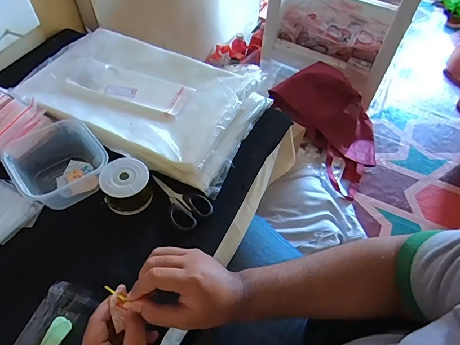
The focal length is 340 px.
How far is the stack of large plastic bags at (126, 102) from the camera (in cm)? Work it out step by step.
Endpoints: (38, 67), (231, 162)
True size ≈ 37.9 cm
Apparent size = √((231 − 38)² + (162 − 67)²) = 215 px
Distance = focal length × true size / apparent size = 340 × 37.9 / 215 = 59.9 cm
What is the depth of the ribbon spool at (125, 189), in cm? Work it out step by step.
Endpoints: (125, 157), (125, 215)
True size ≈ 8.3 cm
Apparent size = 215 − 157 = 58 px
Distance = focal length × true size / apparent size = 340 × 8.3 / 58 = 48.7 cm
